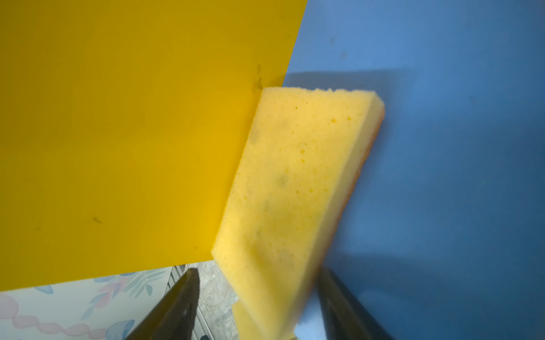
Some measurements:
[request] What's the range from the camera to the spot at pixel x=287, y=303 (cm)? Tell me briefly.
[reply] 8.9 cm, roughly.
[request] How far is the spot at pixel x=283, y=229 away from the pale yellow sponge at x=294, y=176 (cm)? Answer in a sentence.
[reply] They're about 2.6 cm apart.
[request] Can you tell how far the pale yellow sponge at x=294, y=176 is from the camera (cm)? Tell me briefly.
[reply] Around 9.7 cm.
